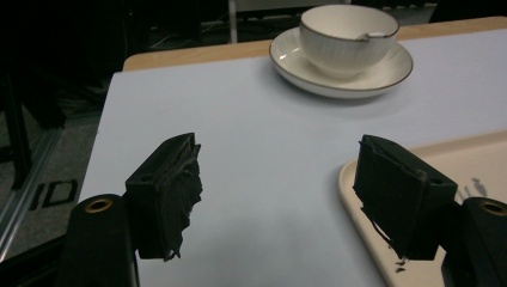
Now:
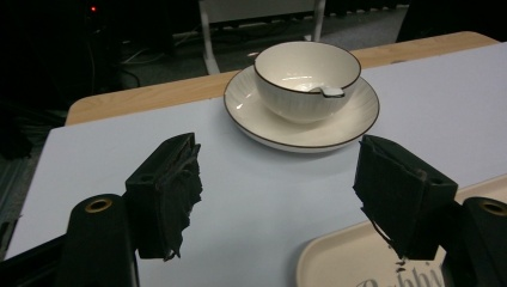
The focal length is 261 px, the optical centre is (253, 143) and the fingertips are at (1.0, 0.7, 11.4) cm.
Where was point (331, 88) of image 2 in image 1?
[374, 33]
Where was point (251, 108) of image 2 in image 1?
[292, 63]
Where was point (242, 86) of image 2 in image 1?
[283, 46]
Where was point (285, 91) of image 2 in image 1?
[330, 39]
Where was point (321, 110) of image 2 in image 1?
[361, 58]
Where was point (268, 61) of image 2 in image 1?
[313, 19]
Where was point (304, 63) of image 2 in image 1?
[345, 23]
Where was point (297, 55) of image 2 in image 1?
[339, 16]
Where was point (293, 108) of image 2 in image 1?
[335, 56]
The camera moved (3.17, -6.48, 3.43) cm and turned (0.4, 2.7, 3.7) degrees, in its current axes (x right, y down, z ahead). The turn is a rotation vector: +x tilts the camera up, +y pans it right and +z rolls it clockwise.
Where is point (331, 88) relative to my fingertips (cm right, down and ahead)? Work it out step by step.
In image 1: (374, 33)
Lens distortion: small
Corrected for the turn = (374, 33) rotated by (-0.4, -2.7, -3.7) degrees = (352, 30)
Disparity in y = 30 - 88 = -58 px
Pixels from centre = 30 - 143 = -113 px
Depth = (focal length × move down - pixels from centre × move ahead) / disparity = (261 × (-6.48) - (-113) × 3.43) / (-58) = (-1691.28 - (-387.59)) / (-58) = -1303.69 / (-58) = 22.5 cm
Right of the camera = (x - centre x) × depth / focal length = (331 - 253) × 22.5 / 261 = 6.7 cm
Down from the camera = (y - centre y) × depth / focal length = (88 - 143) × 22.5 / 261 = -4.7 cm
Offset = (right, down, depth) - fingertips = (6.7, -4.7, 22.5) - (1.0, 0.7, 11.4) = (5.7, -5.4, 11.1) cm
Between the fingers? no
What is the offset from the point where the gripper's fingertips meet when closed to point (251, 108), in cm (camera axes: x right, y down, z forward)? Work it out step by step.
In image 1: (292, 63)
Lens distortion: small
Corrected for the turn = (292, 63) rotated by (-0.4, -2.7, -3.7) degrees = (274, 63)
Disparity in y = 63 - 108 = -45 px
Pixels from centre = 63 - 143 = -80 px
Depth = (focal length × move down - pixels from centre × move ahead) / disparity = (261 × (-6.48) - (-80) × 3.43) / (-45) = (-1691.28 - (-274.4)) / (-45) = -1416.88 / (-45) = 31.5 cm
Right of the camera = (x - centre x) × depth / focal length = (251 - 253) × 31.5 / 261 = -0.2 cm
Down from the camera = (y - centre y) × depth / focal length = (108 - 143) × 31.5 / 261 = -4.2 cm
Offset = (right, down, depth) - fingertips = (-0.2, -4.2, 31.5) - (1.0, 0.7, 11.4) = (-1.2, -4.9, 20.1) cm
Between the fingers? no
